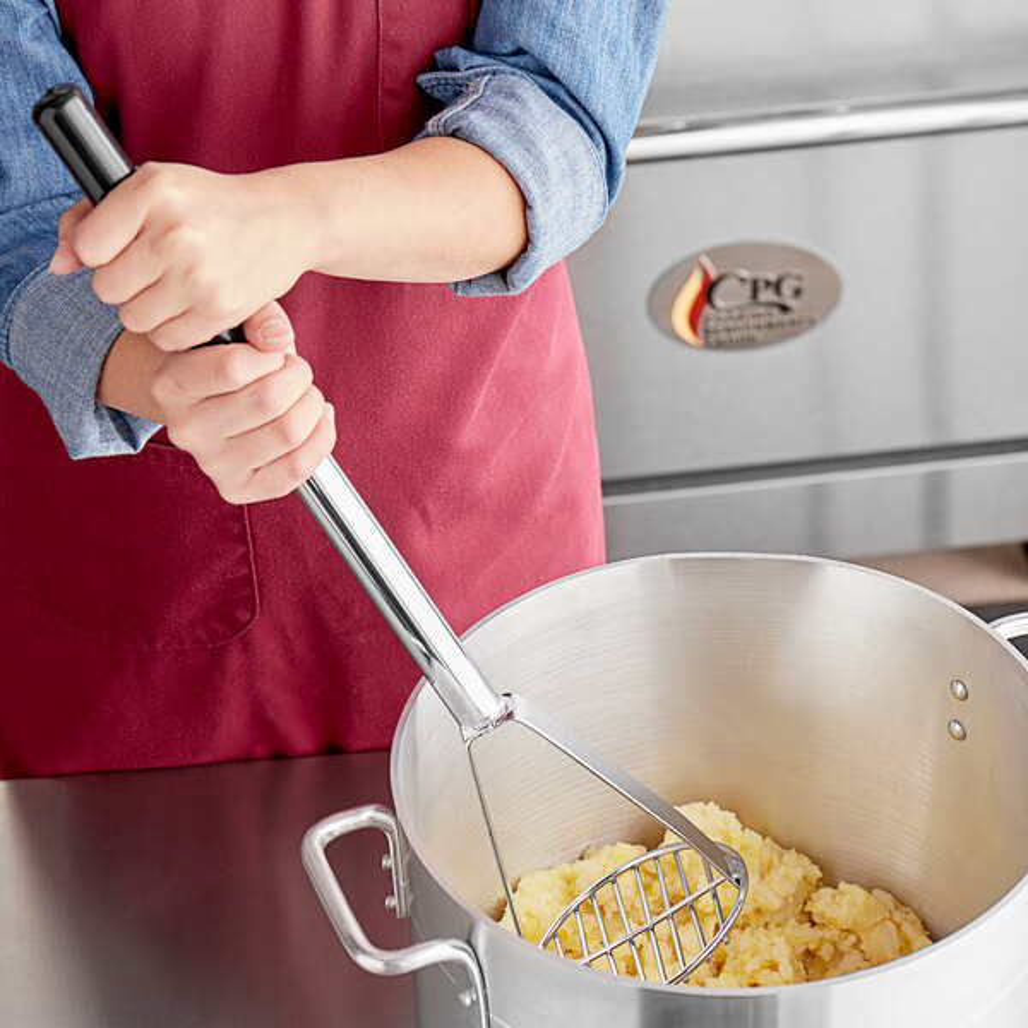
(1) Could you check which is nearer to the camera, the spot at pixel <67, 382> or the potato masher at <424, 614>?
Solution: potato masher at <424, 614>
(2) Not the pixel distance, the real one: how far is the spot at pixel <350, 405> from the masher head at <667, 869> (m)? Roughly is fine. Digits only.
Solution: 0.4
(3) Looking at this photo, what's the depth of the masher head at <667, 869> (m)? Roughly is fine. Digits only.
Solution: 1.2
(4) Tell me the distance between the camera and the spot at pixel <326, 230>. In m, please. Roughly is fine. Digits only.
Solution: 1.1
(5) Compute the depth of the spot at pixel <350, 405> in camera coordinates. In m, please. Roughly is fine. Digits only.
Solution: 1.4
(6) Judging from the image, how far is the spot at pixel <326, 230> from the potato masher at <424, 614> (m)? Roughly is fine. Digits only.
Solution: 0.2
